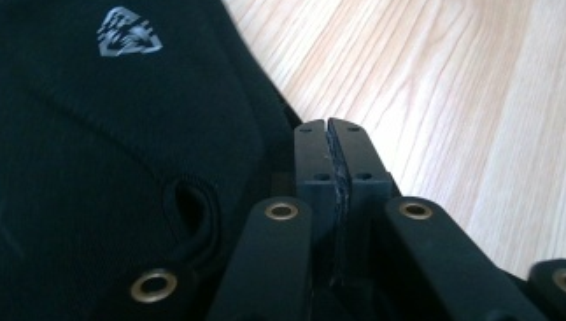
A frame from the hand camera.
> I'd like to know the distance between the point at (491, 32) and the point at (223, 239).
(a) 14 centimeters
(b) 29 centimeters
(a)
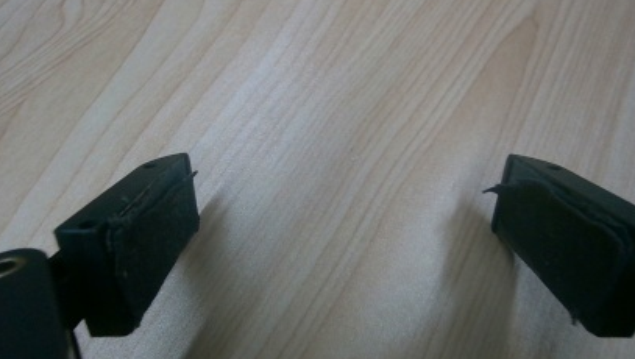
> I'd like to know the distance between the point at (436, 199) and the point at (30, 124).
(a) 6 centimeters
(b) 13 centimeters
(b)
